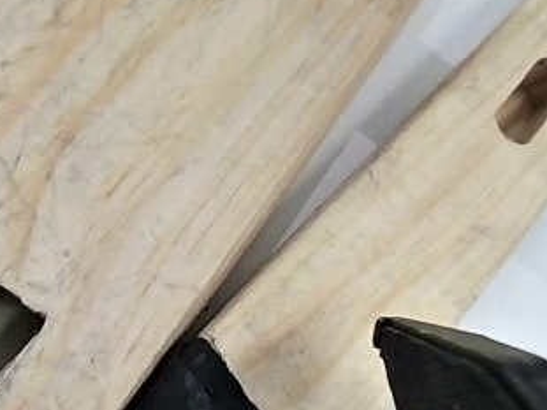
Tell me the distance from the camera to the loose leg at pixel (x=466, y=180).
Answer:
The loose leg at pixel (x=466, y=180) appears at a camera distance of 131 millimetres.
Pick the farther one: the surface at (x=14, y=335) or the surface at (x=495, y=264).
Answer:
Comparing the surface at (x=14, y=335) with the surface at (x=495, y=264), the object at greater depth is the surface at (x=495, y=264).
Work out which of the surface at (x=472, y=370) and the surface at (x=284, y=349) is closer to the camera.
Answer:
From the camera's viewpoint, the closer of the surface at (x=472, y=370) and the surface at (x=284, y=349) is the surface at (x=472, y=370).
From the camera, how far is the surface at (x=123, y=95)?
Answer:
The distance from the camera to the surface at (x=123, y=95) is 116 millimetres.
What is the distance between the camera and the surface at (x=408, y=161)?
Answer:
The surface at (x=408, y=161) is at a depth of 127 millimetres.
